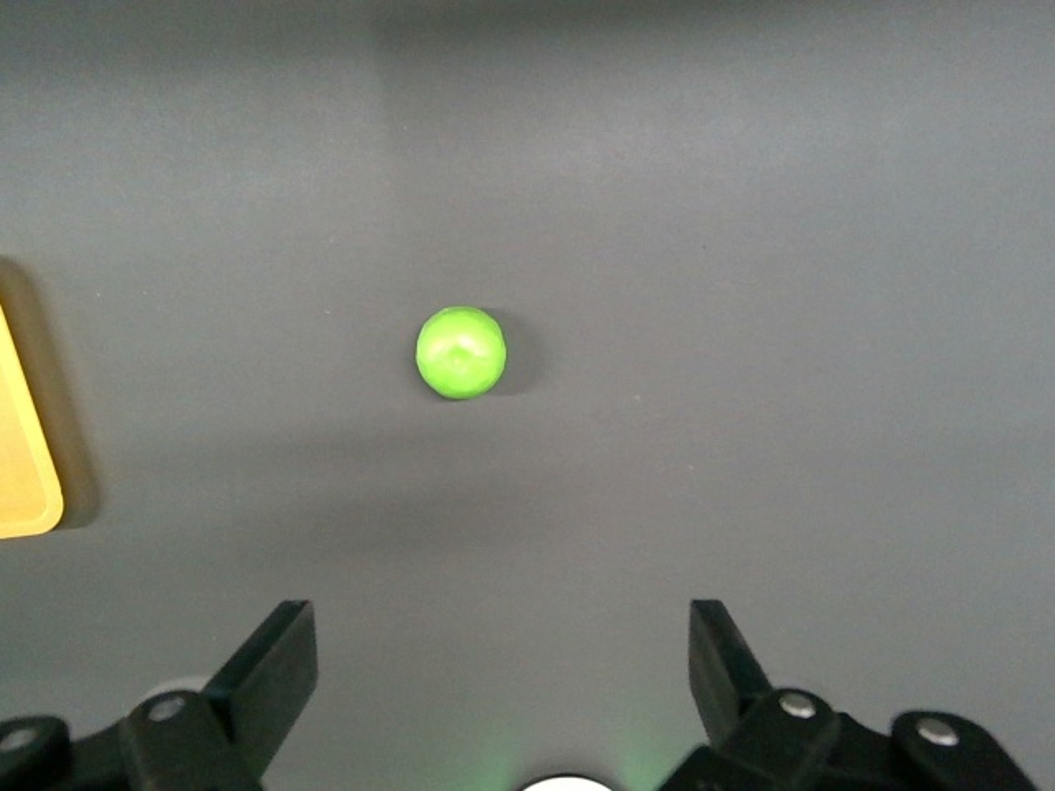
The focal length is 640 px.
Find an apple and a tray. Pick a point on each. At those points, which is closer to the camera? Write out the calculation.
Apple: pixel (460, 353), depth ≈ 51.4 cm
Tray: pixel (20, 478), depth ≈ 60.4 cm
Depths: 51.4 < 60.4
Closer to the camera: apple
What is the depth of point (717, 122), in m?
0.53
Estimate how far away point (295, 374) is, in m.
0.59
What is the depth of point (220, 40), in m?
0.52
